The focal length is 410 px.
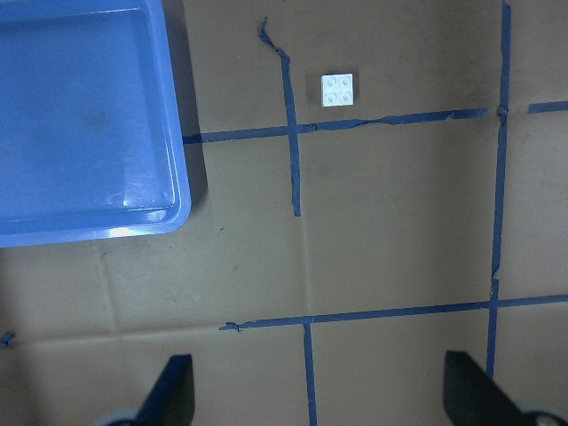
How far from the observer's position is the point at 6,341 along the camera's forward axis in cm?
53.3

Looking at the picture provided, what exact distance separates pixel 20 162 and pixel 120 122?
129 mm

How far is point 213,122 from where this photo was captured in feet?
1.510

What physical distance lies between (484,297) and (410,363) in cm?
12.8

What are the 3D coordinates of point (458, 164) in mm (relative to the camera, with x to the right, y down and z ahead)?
(195, -53, 474)

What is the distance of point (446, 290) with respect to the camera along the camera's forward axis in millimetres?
514

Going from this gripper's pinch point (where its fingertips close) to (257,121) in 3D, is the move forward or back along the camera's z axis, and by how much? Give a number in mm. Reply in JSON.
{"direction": "forward", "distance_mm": 301}

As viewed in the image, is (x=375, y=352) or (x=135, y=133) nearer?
(x=135, y=133)

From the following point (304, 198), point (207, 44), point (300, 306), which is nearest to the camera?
point (207, 44)

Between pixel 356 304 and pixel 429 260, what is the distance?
0.106m

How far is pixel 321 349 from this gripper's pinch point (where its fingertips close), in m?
0.396

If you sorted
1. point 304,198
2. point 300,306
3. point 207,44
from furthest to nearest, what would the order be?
point 300,306 > point 304,198 > point 207,44

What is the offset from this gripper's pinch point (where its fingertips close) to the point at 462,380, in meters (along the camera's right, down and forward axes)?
(0.044, -0.006, -0.030)

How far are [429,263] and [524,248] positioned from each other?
117 mm

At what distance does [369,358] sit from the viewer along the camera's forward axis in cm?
53.9

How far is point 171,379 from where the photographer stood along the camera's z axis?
0.125 meters

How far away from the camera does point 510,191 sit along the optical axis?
1.582ft

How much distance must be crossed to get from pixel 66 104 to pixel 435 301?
1.625 feet

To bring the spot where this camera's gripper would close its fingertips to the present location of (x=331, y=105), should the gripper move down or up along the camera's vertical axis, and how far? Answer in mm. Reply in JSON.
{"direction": "up", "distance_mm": 174}

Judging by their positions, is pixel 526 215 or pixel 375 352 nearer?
pixel 526 215

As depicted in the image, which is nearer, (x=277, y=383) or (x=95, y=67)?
(x=95, y=67)

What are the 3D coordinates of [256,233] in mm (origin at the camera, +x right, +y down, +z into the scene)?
(-40, 29, 494)

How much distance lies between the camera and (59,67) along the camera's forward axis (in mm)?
445

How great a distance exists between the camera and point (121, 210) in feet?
1.596

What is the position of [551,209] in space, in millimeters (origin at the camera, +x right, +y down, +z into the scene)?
(313, 0, 488)

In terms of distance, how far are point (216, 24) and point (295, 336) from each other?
0.383 metres

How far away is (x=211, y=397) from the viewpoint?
1.817 ft
